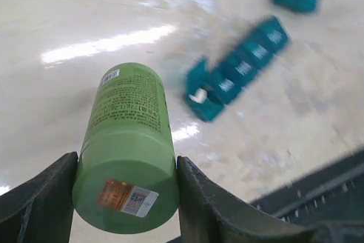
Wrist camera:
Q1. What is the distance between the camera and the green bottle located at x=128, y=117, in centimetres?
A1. 13.9 centimetres.

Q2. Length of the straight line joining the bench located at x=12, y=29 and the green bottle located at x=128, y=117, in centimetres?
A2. 17.7 centimetres.

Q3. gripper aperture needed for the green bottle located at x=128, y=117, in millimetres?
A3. 43 millimetres.

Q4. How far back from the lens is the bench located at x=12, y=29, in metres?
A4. 0.256 metres.

